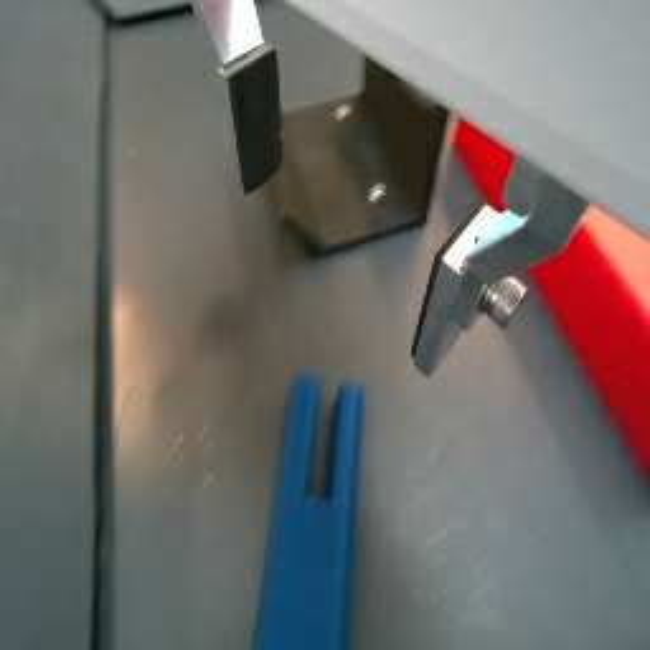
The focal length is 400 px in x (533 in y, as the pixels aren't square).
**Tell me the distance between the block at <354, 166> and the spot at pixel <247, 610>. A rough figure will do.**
Around 231 millimeters.

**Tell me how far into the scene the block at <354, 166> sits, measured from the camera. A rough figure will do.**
Approximately 300 millimeters.

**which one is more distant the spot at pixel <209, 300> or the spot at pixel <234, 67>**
The spot at pixel <209, 300>.

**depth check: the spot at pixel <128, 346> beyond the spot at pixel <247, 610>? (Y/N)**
Y

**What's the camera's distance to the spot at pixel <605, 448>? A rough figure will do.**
It's roughly 211 millimeters from the lens.

